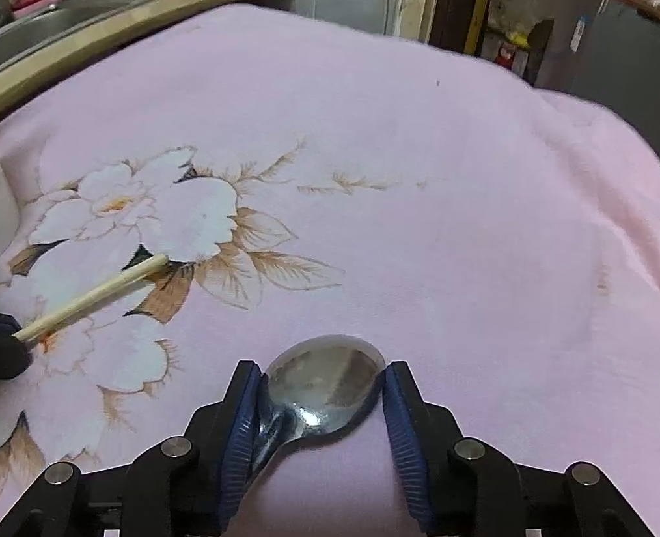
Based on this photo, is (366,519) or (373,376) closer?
(366,519)

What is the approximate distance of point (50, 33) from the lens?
549 millimetres

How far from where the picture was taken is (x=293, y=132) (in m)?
0.214

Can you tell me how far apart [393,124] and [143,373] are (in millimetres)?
191

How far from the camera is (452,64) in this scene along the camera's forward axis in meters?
0.294

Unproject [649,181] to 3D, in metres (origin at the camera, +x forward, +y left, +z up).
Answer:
(0.205, -0.220, 0.059)

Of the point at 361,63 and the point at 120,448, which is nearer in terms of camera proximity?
the point at 120,448

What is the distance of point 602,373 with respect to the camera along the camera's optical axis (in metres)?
0.129

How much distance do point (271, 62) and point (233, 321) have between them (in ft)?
0.726

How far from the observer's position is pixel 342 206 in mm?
181

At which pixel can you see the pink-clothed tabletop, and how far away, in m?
(451, 173), 0.203 m

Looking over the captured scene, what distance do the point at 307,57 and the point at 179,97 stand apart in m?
0.106

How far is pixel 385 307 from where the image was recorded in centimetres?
14.8

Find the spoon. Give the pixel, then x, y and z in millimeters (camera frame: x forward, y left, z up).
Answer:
[327, 388], at (114, 1, -35)

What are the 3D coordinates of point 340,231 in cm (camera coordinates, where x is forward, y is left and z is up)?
(17.2, -0.4, 1.6)

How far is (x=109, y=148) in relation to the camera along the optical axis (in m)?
0.201

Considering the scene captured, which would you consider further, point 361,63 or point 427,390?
point 361,63

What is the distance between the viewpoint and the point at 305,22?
338 millimetres

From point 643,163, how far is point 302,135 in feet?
0.786
